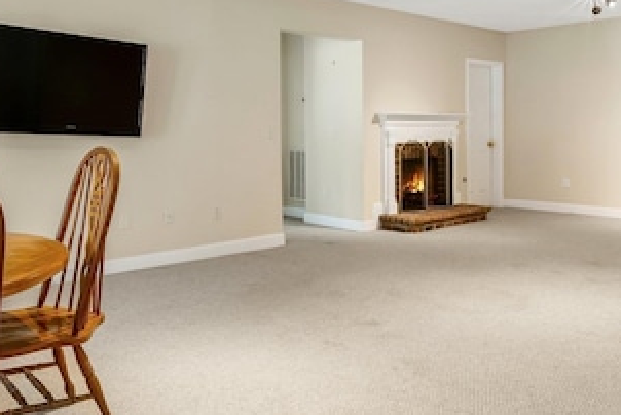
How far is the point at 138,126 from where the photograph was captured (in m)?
4.41

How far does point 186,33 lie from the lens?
4752mm

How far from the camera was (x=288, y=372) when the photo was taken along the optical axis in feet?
9.15

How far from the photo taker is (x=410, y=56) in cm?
689

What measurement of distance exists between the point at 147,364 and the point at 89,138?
204cm

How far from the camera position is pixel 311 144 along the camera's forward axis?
703 cm

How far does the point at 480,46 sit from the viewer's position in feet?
25.7

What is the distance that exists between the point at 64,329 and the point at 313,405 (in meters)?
1.00

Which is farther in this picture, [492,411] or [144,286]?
[144,286]

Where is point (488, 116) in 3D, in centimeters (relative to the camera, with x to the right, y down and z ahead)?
(238, -126, 833)

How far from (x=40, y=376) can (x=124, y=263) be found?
192 cm

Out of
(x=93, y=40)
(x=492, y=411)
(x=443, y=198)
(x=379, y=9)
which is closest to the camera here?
(x=492, y=411)

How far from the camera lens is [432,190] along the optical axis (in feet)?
24.6

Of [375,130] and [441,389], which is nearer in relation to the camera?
[441,389]

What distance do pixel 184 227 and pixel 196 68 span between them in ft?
4.22

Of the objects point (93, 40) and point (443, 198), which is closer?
point (93, 40)

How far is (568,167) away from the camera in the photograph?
25.7 ft

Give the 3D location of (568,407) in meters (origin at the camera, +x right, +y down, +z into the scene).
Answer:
(0.97, 0.75, 2.51)

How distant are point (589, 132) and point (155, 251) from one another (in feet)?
18.1

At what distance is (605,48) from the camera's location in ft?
24.0

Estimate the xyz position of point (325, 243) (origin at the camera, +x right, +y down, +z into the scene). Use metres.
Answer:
(0.13, 0.31, 5.83)

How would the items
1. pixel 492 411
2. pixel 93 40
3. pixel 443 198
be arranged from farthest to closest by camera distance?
pixel 443 198
pixel 93 40
pixel 492 411

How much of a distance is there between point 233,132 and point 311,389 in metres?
2.98
